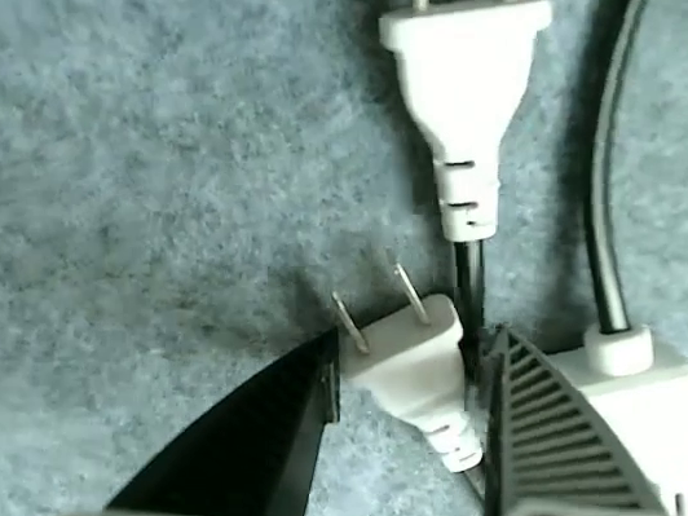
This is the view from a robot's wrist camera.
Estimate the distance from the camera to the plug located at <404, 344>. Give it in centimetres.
About 11.0cm

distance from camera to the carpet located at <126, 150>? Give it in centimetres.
About 10.4cm

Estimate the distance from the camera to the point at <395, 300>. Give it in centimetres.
About 11.5cm

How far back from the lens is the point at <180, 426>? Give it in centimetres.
About 12.7cm

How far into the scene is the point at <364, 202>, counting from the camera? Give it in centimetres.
About 10.7cm

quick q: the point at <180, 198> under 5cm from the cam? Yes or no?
No

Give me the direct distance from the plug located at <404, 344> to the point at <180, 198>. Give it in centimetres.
About 4.9cm

